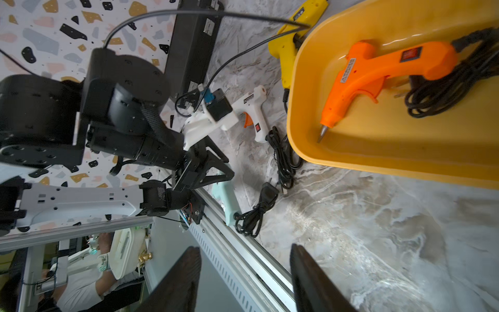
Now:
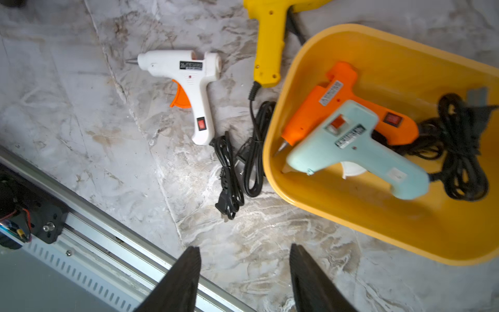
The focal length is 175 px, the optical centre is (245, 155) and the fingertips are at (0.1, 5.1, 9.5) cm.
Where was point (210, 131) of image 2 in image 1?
[264, 130]
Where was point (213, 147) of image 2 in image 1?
[266, 140]
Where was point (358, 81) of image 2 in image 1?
[376, 47]
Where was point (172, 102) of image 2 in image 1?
[244, 124]
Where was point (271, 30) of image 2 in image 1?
[285, 55]
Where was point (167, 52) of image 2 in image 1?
[239, 98]
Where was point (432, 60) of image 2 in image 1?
out of view
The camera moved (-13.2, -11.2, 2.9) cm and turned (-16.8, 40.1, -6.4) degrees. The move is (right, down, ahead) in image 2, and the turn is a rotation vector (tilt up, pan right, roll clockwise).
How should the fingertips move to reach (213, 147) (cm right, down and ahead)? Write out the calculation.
In image 1: (266, 140)
Lens distortion: small
Corrected for the turn = (266, 140) rotated by (16.8, -40.1, 6.4) degrees = (131, 69)
Disparity in x = 131 - 213 = -82 px
Pixels from centre = 131 - 245 = -114 px
Depth = (focal length * move right - pixels from centre * move ahead) / disparity = (175 * (-13.2) - (-114) * 2.9) / (-82) = (-2310 - (-330.6)) / (-82) = -1979.4 / (-82) = 24.1 cm
Right of the camera = (x - centre x) * depth / focal length = (213 - 245) * 24.1 / 175 = -4.4 cm
Down from the camera = (y - centre y) * depth / focal length = (147 - 155) * 24.1 / 175 = -1.1 cm
Offset = (right, down, depth) - fingertips = (-4.4, -1.1, 24.1) - (0.1, 5.1, 9.5) = (-4.5, -6.2, 14.6) cm
Between the fingers? no
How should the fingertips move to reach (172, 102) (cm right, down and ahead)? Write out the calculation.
In image 1: (244, 124)
Lens distortion: small
Corrected for the turn = (244, 124) rotated by (16.8, -40.1, 6.4) degrees = (94, 34)
Disparity in x = 94 - 172 = -78 px
Pixels from centre = 94 - 245 = -151 px
Depth = (focal length * move right - pixels from centre * move ahead) / disparity = (175 * (-13.2) - (-151) * 2.9) / (-78) = (-2310 - (-437.9)) / (-78) = -1872.1 / (-78) = 24.0 cm
Right of the camera ~ -10.1 cm
Down from the camera ~ -6.8 cm
Offset = (right, down, depth) - fingertips = (-10.1, -6.8, 24.0) - (0.1, 5.1, 9.5) = (-10.2, -11.9, 14.5) cm
Between the fingers? no
